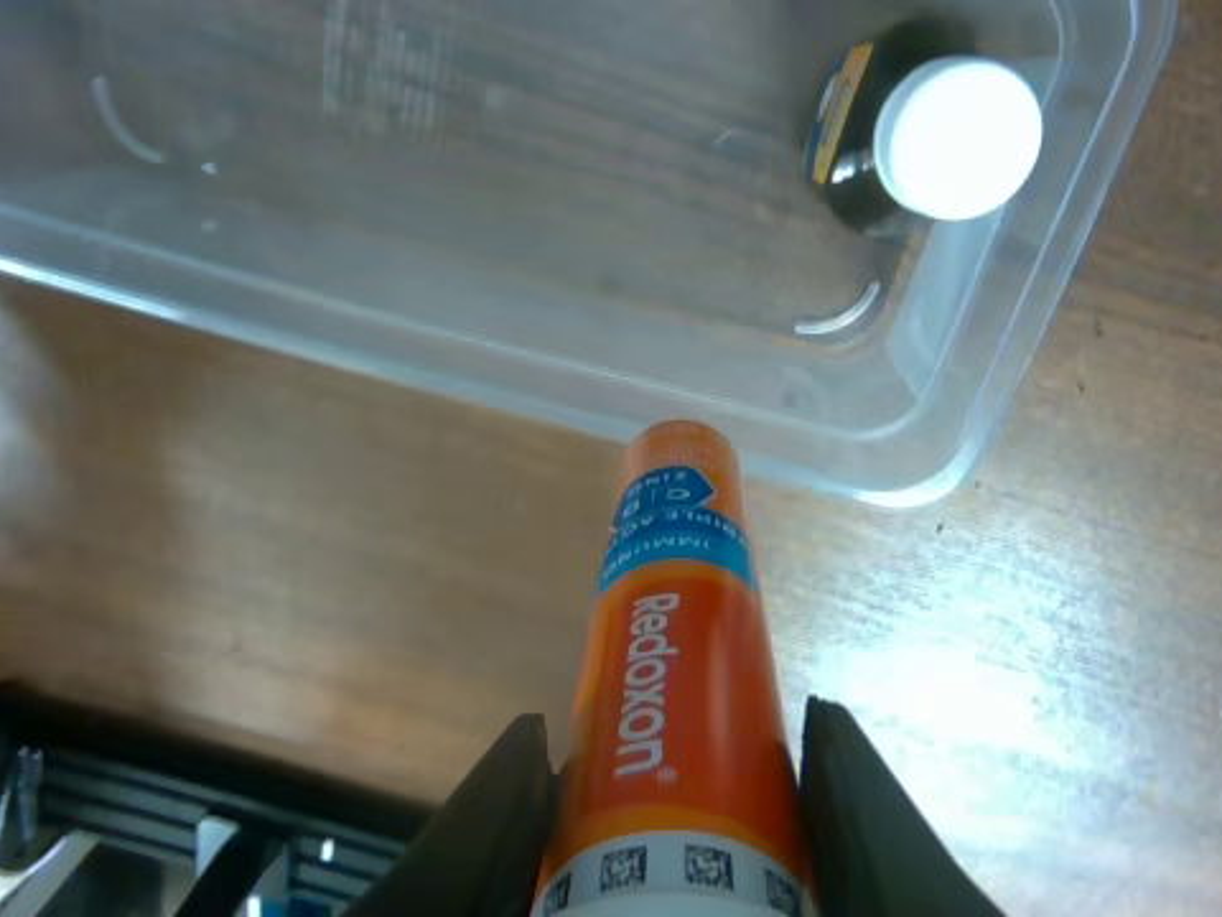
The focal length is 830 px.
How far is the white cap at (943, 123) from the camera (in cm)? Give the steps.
Physical span ≈ 3.1 cm
Edge pixels: (902, 82), (1012, 192)
Apparent span = √((1012 − 902)² + (192 − 82)²) = 156 px
Depth = focal length × physical span ÷ apparent span = 830 × 3.1 ÷ 156 = 16.5 cm
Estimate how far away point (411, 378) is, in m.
0.21
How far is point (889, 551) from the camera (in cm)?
32.8
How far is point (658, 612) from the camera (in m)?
0.10
